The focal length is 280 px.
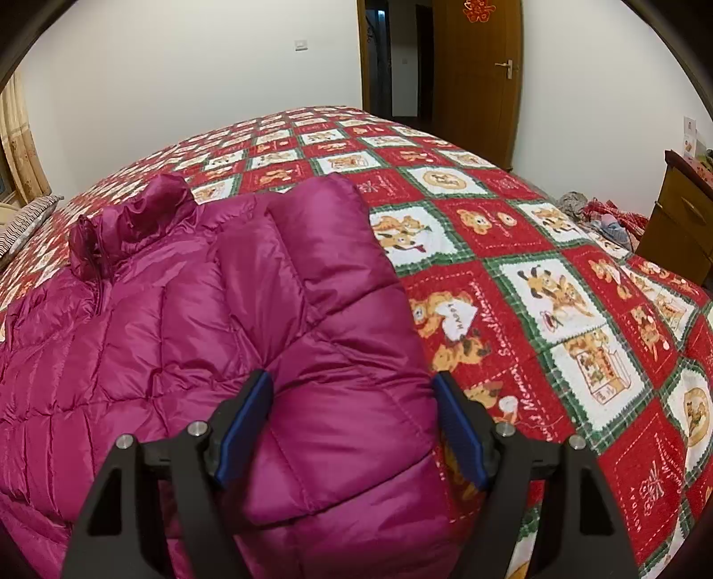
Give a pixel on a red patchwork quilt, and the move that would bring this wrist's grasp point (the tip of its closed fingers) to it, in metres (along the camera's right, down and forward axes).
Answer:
(526, 249), offset (0.147, -0.081, 0.062)

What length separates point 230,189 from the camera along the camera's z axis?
0.313 meters

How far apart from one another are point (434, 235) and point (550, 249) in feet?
0.363

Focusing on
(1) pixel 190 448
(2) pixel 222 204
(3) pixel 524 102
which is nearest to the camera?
(1) pixel 190 448

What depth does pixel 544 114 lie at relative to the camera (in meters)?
1.115

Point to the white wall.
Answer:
[178, 89]

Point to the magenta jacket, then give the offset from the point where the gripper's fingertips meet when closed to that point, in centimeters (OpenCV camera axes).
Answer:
(187,311), offset (-9.1, -3.2, 0.5)

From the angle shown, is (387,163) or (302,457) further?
(387,163)

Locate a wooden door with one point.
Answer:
(479, 58)

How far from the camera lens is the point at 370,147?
38.4 cm

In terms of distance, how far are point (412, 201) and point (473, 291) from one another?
127 millimetres

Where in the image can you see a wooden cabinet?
(682, 214)

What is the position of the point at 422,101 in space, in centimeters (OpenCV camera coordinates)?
(105.8, -292.6, 307.0)

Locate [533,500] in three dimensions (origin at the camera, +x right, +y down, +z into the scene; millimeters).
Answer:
(78, 83, 73)

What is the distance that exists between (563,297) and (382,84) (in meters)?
3.933

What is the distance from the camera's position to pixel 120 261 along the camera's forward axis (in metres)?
0.185

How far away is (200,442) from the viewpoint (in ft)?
0.210

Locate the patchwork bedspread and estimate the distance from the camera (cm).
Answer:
(557, 276), 16.7 cm

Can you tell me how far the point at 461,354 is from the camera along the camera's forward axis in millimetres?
134

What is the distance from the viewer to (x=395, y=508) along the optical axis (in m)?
0.076

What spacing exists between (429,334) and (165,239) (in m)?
0.234

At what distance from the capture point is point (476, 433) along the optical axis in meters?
0.071

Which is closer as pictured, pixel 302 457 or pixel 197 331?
pixel 302 457
